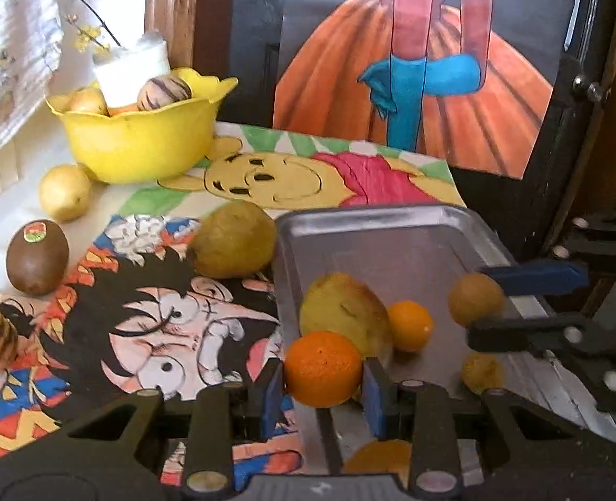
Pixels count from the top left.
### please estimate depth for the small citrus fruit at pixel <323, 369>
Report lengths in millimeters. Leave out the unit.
147

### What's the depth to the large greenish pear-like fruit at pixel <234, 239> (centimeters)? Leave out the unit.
26.5

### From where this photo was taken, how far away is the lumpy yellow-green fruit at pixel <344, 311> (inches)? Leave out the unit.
8.1

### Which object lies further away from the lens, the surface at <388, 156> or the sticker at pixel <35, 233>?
surface at <388, 156>

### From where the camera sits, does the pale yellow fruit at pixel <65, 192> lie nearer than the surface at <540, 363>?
no

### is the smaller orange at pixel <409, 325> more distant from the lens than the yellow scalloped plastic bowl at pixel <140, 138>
no

